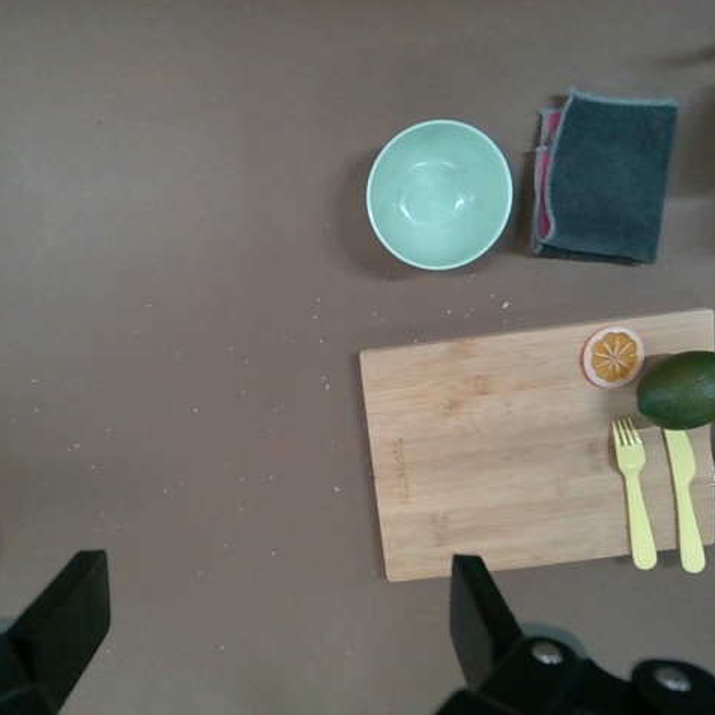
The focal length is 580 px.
Does the blue bowl at 437,185 lie closer than 0.21 m to the tips of the claw?
(A) No
(B) Yes
-> (A) No
What's the approach distance from the fingertips to the cutting board at 491,448?
(A) 0.239 m
(B) 0.147 m
(C) 0.387 m
-> (C) 0.387 m
Gripper needs to go left or right to reach the cutting board at 491,448?
(A) right
(B) left
-> (A) right
